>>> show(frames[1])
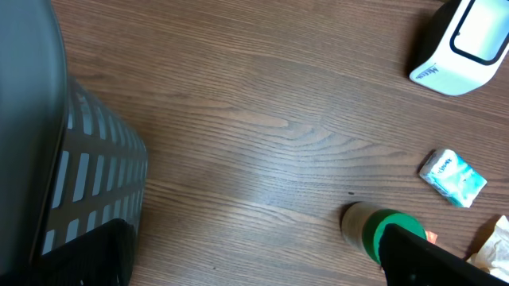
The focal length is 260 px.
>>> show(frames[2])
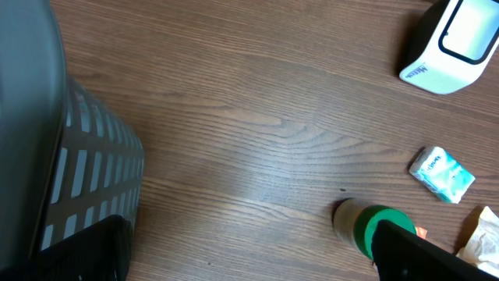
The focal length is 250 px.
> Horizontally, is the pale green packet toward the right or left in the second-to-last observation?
right
